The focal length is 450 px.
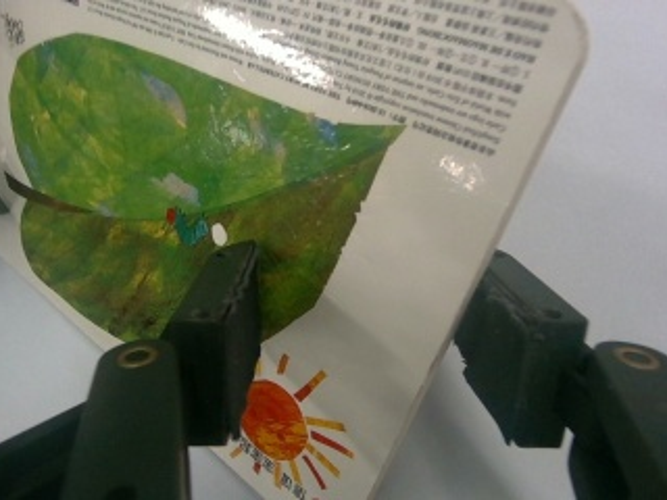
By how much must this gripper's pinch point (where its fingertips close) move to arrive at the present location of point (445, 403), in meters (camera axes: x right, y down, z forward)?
(0.027, 0.037, 0.017)

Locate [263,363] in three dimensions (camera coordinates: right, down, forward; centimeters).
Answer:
(-1.5, 2.5, 9.8)

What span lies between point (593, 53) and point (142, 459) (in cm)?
20.0

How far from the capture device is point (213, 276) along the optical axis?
0.272 feet

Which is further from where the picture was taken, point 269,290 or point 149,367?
point 269,290

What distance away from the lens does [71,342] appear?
0.167 meters

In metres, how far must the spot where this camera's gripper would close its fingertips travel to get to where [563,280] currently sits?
0.070

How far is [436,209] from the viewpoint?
0.089 meters

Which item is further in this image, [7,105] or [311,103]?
[7,105]

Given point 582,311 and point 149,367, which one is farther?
point 582,311

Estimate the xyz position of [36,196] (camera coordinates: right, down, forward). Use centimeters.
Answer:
(-11.3, -2.0, 16.6)

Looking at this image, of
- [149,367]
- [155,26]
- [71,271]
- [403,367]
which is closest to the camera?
[149,367]

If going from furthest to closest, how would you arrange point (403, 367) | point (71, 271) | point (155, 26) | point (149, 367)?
1. point (71, 271)
2. point (155, 26)
3. point (403, 367)
4. point (149, 367)

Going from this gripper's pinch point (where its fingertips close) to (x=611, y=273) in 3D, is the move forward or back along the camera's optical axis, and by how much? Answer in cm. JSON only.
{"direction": "forward", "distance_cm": 2.4}

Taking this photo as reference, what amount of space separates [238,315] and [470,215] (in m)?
0.047

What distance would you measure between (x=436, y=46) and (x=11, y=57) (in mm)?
156

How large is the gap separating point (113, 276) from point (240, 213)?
2.83 inches

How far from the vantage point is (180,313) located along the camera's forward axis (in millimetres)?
71

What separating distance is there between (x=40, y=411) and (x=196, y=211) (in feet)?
0.358

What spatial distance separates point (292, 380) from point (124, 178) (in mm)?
79

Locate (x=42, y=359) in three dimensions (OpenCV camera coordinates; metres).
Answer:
(-0.110, 0.041, 0.166)

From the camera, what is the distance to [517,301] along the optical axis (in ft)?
0.252

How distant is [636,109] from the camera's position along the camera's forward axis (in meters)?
0.161

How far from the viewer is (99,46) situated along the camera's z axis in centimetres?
13.2

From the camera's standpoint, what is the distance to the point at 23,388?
162mm

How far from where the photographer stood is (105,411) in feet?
0.180

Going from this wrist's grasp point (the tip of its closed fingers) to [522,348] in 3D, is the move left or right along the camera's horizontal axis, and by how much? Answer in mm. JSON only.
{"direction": "right", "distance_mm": 25}
